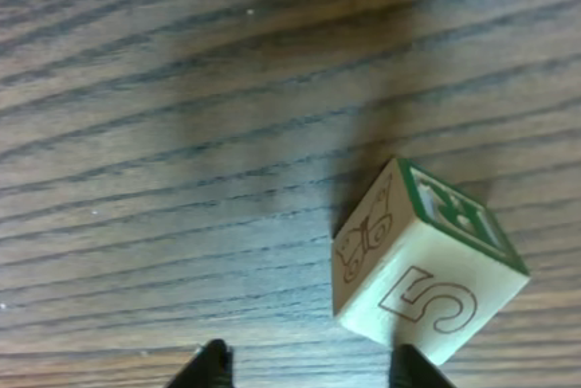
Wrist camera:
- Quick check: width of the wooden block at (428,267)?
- 0.040 metres
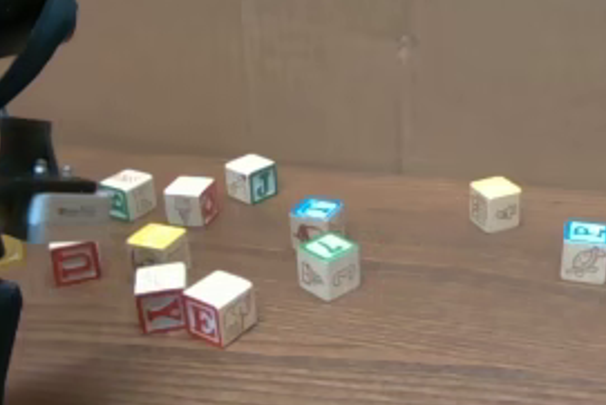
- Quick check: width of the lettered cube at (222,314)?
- 0.040 metres
